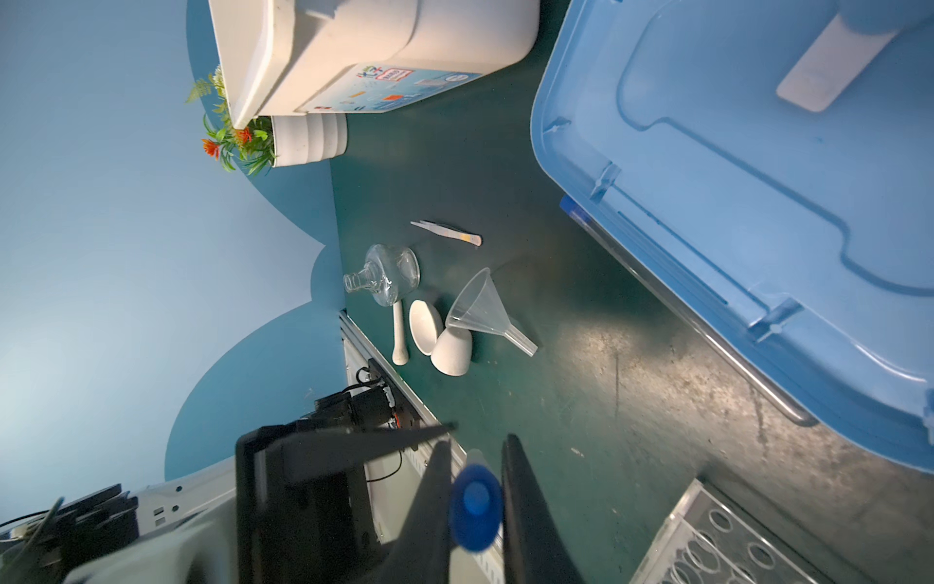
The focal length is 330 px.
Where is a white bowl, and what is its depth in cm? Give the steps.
Location: (452, 351)
Edge pixels: (434, 347), (471, 355)
Size in pixels = √((471 - 434)² + (355 - 347)²) = 38 px
Actual size ≈ 4.0 cm
Depth = focal length × actual size / size in pixels = 330 × 4.0 / 38 = 34.7 cm
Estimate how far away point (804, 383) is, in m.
0.145
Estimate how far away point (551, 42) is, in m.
0.223
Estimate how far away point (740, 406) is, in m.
0.171
